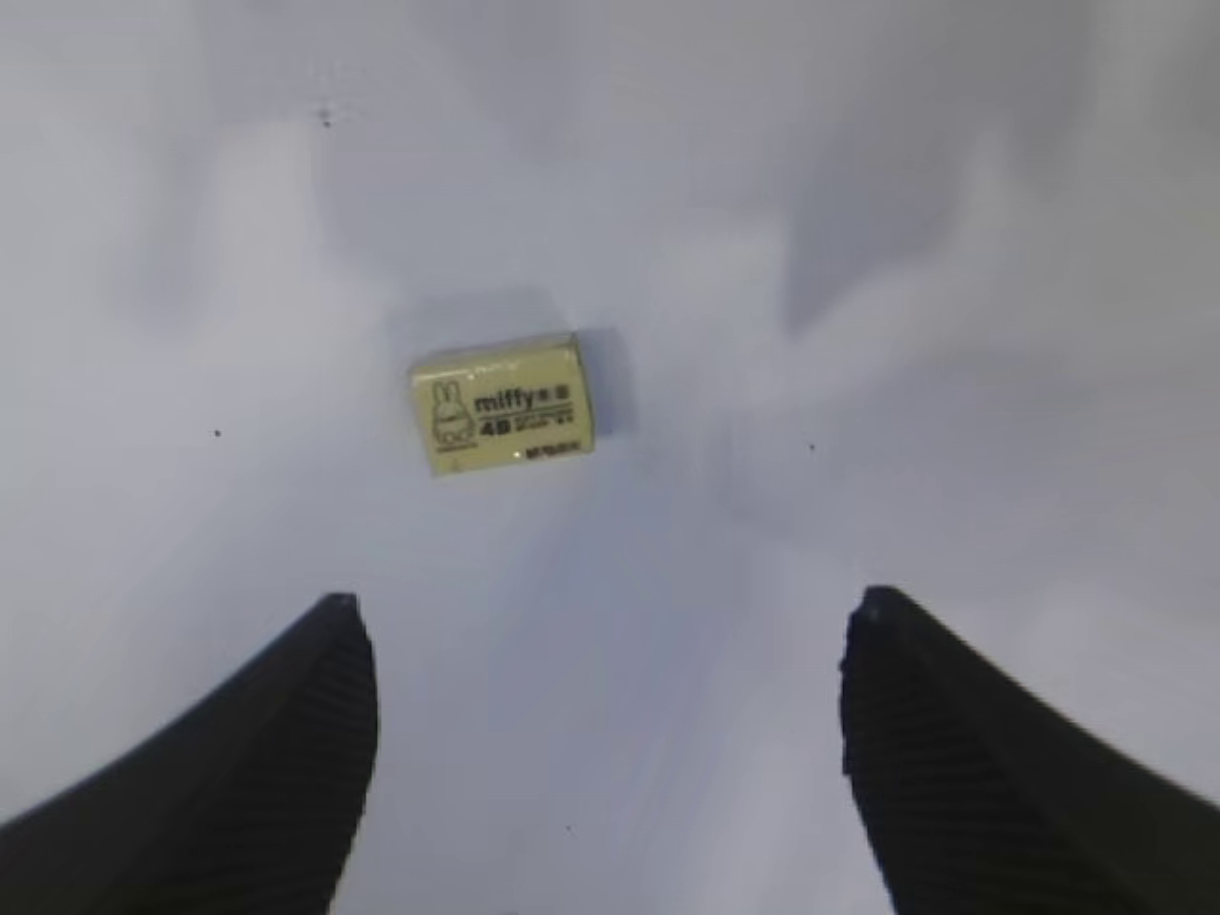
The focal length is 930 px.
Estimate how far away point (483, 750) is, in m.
0.216
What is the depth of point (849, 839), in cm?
22.4
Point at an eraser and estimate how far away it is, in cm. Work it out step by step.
Location: (504, 405)
Endpoints: (416, 418), (587, 390)
Size in pixels = √((587 - 416)² + (418 - 390)²) = 173 px
Physical size ≈ 3.3 cm
Depth = focal length × physical size / size in pixels = 930 × 3.3 / 173 = 17.7 cm
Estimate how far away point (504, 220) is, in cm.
17.8
